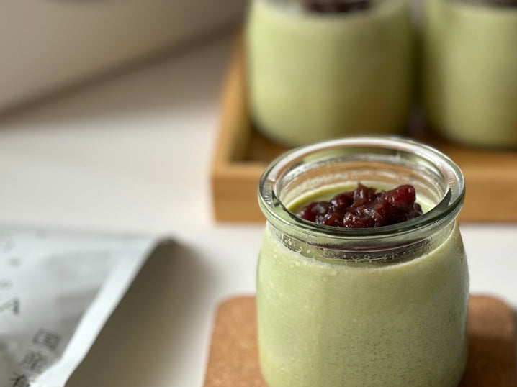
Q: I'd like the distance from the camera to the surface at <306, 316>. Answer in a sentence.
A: I'd say 41.5 centimeters.
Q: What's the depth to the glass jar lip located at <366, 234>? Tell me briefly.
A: 39.8 centimeters, roughly.
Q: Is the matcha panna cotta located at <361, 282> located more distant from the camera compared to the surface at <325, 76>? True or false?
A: False.
